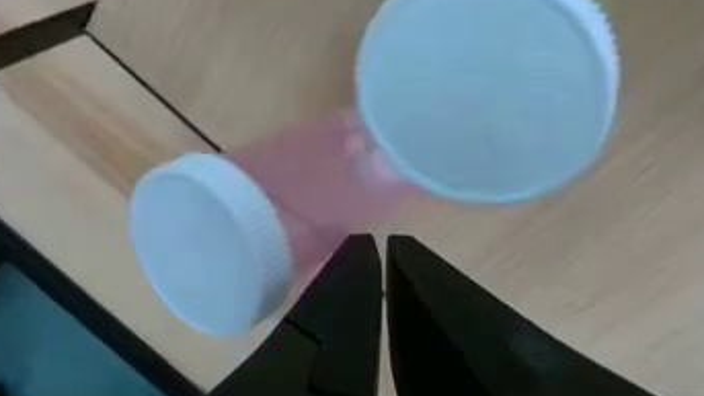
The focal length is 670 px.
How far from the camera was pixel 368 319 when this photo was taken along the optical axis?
0.253ft

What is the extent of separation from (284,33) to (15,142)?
0.554ft

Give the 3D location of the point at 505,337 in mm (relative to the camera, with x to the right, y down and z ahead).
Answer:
(16, 15, 73)

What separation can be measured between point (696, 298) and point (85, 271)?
0.23 m

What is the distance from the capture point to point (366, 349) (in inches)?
2.74

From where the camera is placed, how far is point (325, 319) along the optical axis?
76 millimetres

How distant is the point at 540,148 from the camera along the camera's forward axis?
2.73 inches

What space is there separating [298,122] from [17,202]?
7.16 inches

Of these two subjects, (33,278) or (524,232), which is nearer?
(524,232)

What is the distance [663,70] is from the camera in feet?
0.39

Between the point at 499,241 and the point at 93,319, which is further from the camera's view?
the point at 93,319

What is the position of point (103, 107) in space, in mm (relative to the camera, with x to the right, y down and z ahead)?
(-89, -32, 234)

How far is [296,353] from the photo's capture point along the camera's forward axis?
0.223ft

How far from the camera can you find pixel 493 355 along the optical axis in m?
0.07

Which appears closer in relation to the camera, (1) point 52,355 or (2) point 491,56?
(2) point 491,56

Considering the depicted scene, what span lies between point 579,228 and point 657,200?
0.053 ft

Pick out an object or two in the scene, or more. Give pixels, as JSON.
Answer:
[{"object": "pink bottle", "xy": [302, 193]}, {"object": "white cap", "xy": [210, 247]}]

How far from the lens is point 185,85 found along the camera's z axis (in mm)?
159
